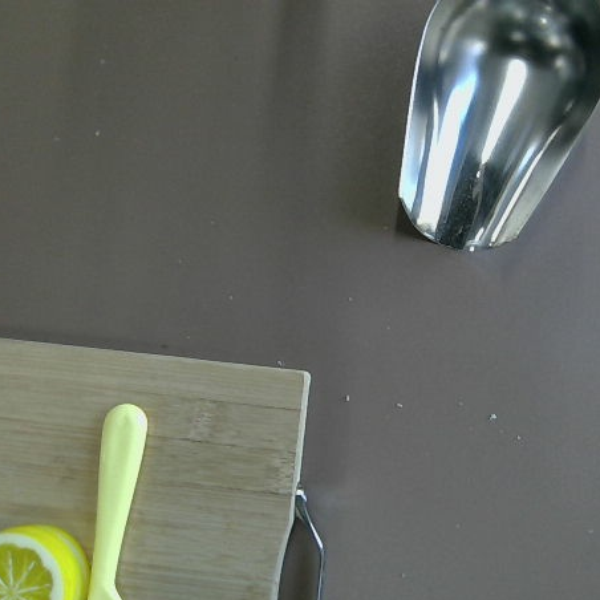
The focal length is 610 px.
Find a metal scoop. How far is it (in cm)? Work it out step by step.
Pixel: (510, 72)
Edge pixels: (410, 107), (578, 131)
Size in the image = √((578 - 410)² + (131 - 107)²) = 170 px
Physical size ≈ 9.0 cm
Distance from the camera = focal length × physical size / size in the image = 610 × 9.0 / 170 = 32.3 cm
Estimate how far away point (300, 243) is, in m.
0.35
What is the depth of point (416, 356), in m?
0.34
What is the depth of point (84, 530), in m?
0.32
